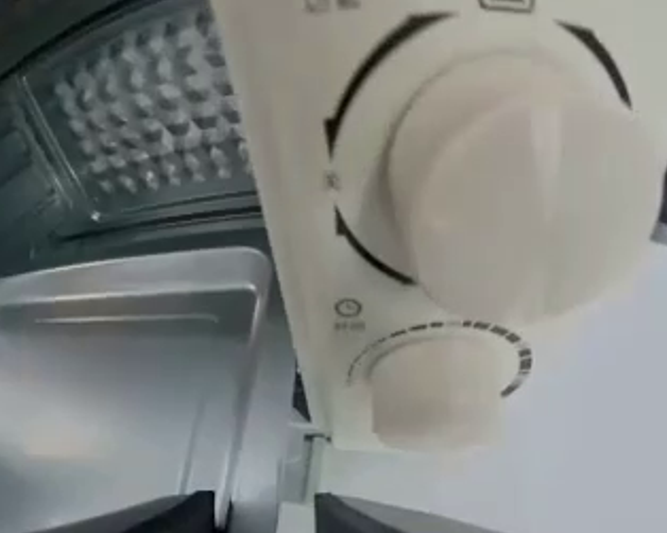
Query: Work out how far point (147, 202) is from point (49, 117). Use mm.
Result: 150
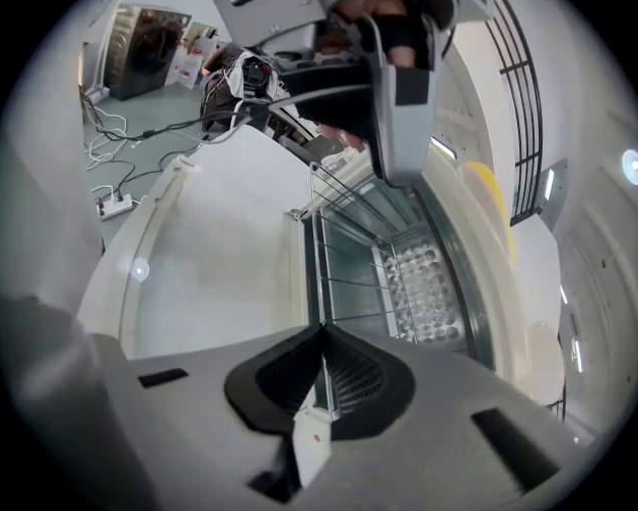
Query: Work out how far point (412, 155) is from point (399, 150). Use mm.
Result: 9
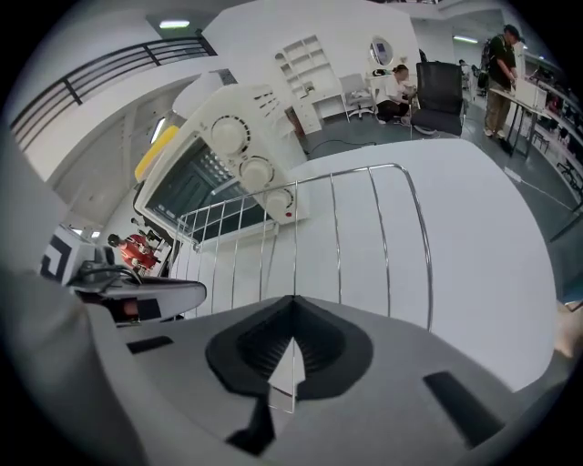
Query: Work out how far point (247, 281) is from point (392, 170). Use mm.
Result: 432
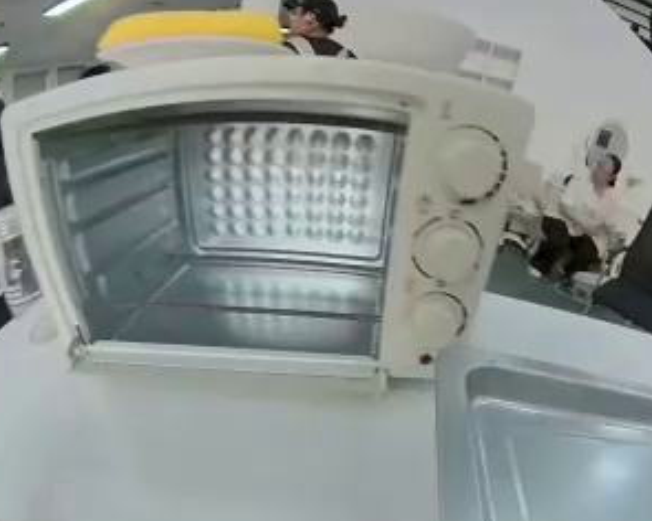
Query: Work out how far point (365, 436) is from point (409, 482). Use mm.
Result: 58
